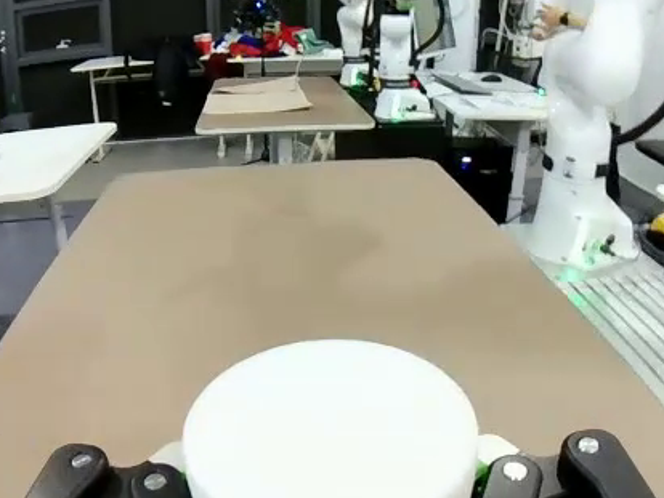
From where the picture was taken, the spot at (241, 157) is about 427.9 centimetres away.
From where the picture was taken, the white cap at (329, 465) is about 8.9 centimetres away.
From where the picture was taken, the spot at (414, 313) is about 57.0 centimetres away.
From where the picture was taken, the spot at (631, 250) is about 92.1 centimetres away.
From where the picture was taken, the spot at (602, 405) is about 42.8 centimetres away.
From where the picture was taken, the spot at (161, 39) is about 410.5 centimetres away.
